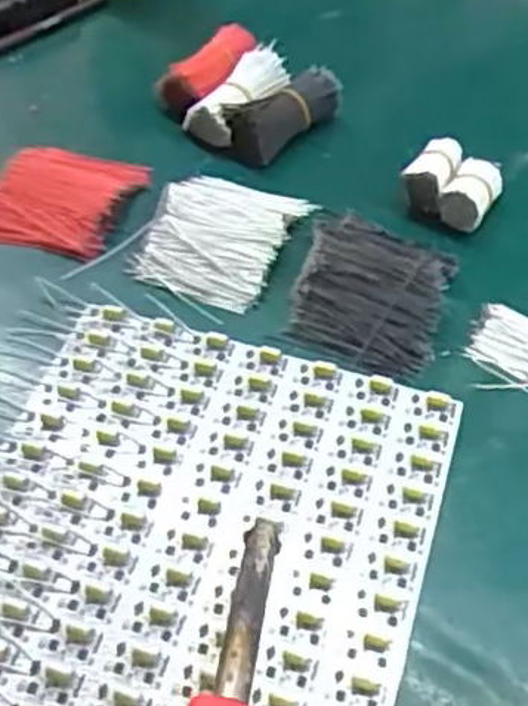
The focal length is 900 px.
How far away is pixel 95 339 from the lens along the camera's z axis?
1.855 feet

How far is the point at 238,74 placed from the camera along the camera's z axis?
711 mm

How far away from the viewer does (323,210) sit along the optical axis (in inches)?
25.29

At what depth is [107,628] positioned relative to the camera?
0.444 metres

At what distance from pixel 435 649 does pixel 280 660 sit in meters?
0.079

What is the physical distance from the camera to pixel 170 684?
0.427 m

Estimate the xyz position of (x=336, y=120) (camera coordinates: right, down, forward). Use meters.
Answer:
(0.056, -0.181, 0.720)

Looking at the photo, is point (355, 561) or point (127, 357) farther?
point (127, 357)

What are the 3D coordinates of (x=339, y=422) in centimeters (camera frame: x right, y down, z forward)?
(4.4, 4.1, 53.3)

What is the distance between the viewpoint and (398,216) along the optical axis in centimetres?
66.2

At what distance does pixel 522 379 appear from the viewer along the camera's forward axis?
1.835 feet

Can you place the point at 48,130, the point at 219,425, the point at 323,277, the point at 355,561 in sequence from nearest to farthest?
the point at 355,561, the point at 219,425, the point at 323,277, the point at 48,130

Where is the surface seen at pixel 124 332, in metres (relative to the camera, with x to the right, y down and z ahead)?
(-0.088, -0.013, 0.570)

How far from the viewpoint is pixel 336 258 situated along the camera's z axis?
23.65 inches

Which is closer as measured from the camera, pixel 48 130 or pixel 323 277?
pixel 323 277

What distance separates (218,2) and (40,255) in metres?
0.353

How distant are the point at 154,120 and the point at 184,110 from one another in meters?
0.051

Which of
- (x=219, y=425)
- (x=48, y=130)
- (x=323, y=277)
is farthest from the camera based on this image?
(x=48, y=130)

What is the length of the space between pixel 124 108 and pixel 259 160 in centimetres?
14.9

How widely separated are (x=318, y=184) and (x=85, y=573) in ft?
1.132

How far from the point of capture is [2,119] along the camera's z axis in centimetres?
73.1

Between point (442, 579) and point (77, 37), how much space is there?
56.2 centimetres
